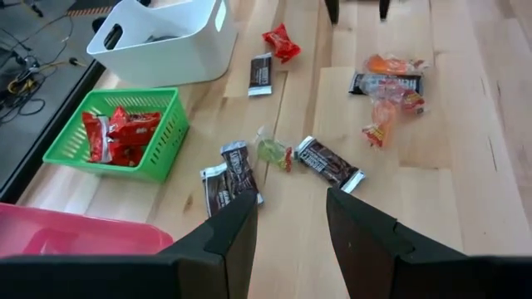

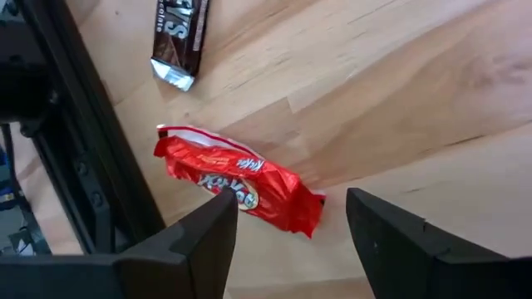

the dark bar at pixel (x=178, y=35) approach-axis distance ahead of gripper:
3.8 centimeters
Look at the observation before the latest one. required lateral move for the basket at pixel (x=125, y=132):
left
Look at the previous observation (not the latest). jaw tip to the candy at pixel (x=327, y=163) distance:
16.9 centimeters
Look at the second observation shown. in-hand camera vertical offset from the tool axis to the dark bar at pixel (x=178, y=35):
up: 6.4 centimeters
